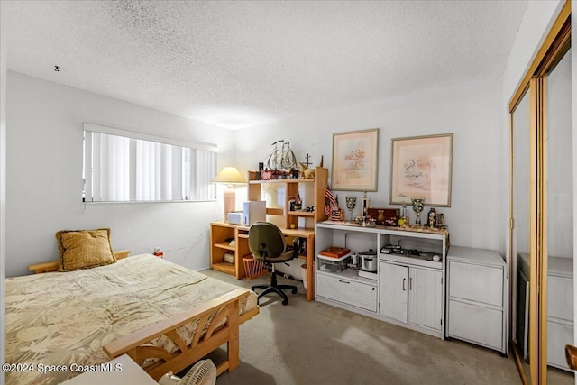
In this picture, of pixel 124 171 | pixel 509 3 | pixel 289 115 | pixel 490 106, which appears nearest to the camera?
pixel 509 3

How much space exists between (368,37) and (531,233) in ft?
5.56

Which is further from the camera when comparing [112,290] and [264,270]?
[264,270]

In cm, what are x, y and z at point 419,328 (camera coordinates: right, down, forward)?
(124, 129, 236)

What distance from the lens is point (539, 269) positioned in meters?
1.42

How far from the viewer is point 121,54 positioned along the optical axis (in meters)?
2.10

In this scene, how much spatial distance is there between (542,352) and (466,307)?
83cm

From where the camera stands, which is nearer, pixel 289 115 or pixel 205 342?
pixel 205 342

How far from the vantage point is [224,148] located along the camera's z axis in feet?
14.7

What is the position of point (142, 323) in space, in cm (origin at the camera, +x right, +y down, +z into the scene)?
(-91, 82, 156)

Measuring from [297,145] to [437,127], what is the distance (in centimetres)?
186

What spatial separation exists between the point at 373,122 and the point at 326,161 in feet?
2.62

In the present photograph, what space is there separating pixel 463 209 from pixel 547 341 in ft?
4.98

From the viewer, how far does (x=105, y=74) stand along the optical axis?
246 cm

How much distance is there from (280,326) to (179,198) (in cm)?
243

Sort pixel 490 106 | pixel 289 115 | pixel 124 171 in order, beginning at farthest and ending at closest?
pixel 289 115
pixel 124 171
pixel 490 106

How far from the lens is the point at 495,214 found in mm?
2447

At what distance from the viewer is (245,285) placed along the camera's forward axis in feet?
11.3

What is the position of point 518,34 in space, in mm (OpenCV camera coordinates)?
(1605, -1099, 1743)

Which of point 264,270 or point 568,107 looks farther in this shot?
point 264,270

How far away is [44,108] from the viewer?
2598 mm

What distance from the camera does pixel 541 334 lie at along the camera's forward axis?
4.44 ft

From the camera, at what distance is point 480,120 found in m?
2.53
